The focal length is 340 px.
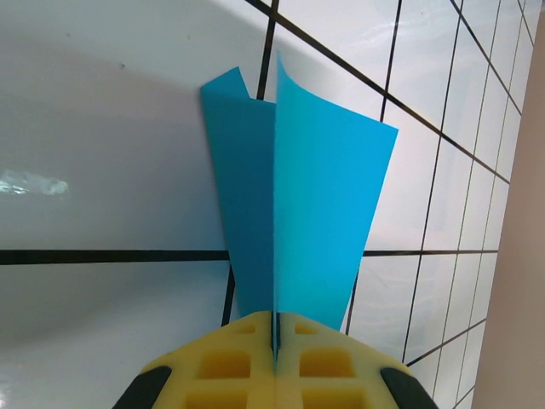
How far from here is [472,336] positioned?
44.1cm

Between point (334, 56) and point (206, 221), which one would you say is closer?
point (206, 221)

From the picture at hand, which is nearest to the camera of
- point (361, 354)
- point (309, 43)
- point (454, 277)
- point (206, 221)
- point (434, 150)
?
point (361, 354)

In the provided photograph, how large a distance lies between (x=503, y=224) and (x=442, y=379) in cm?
28.6

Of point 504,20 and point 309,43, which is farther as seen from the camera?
point 504,20

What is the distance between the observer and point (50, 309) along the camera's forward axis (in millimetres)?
95

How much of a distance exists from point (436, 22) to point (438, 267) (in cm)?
21.0

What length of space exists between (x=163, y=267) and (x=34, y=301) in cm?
3.8

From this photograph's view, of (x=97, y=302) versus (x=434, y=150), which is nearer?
(x=97, y=302)

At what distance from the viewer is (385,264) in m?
0.237

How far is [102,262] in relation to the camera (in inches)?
4.06

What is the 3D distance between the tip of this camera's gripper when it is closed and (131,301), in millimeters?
51

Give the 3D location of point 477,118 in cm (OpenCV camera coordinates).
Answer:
(21.1, -9.0, 34.1)

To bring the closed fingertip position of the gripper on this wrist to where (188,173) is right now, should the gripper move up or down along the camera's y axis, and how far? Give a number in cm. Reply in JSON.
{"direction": "up", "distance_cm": 4.6}

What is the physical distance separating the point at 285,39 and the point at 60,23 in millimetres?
87

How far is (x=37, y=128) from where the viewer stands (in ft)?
0.286

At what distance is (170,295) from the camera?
0.121 m

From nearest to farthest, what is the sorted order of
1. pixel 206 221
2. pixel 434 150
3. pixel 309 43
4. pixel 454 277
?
pixel 206 221 < pixel 309 43 < pixel 434 150 < pixel 454 277

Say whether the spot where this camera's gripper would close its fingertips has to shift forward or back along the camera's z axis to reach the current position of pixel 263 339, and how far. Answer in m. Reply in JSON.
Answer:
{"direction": "back", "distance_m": 0.019}

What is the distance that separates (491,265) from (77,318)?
0.523 m

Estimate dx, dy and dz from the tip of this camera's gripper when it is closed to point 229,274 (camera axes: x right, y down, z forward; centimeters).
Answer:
(-1.8, -0.6, 4.5)

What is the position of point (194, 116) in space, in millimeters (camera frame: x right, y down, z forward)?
(-27, -32, 118)

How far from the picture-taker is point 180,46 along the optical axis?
112 millimetres

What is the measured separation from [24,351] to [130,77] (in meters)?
0.083

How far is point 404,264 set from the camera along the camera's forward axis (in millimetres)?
259

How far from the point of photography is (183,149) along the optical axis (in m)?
0.117

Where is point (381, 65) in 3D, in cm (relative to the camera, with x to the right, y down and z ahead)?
(6.6, -8.4, 20.0)
